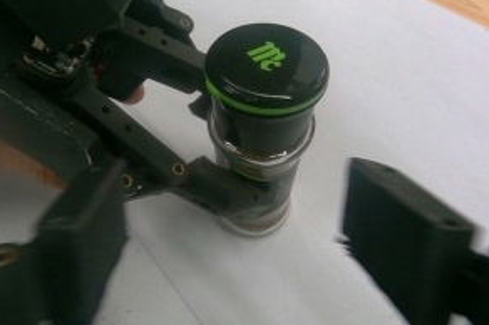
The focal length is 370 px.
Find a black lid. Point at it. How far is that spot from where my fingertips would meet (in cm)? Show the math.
Where the fingertips would meet: pixel (230, 183), depth ~ 11.2 cm
Black lid: pixel (265, 61), depth ~ 11.8 cm
Ahead = object depth - fingertip depth = 11.8 - 11.2 = 0.6 cm
Right of the fingertips ~ 1.2 cm
Down from the fingertips ~ -3.9 cm
Straight-line distance = sqrt(ahead**2 + right**2 + down**2) = sqrt(0.6**2 + 1.2**2 + (-3.9)**2) = 4.1 cm
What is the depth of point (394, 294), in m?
0.078
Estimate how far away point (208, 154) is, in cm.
22.9
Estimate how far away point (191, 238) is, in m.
0.200
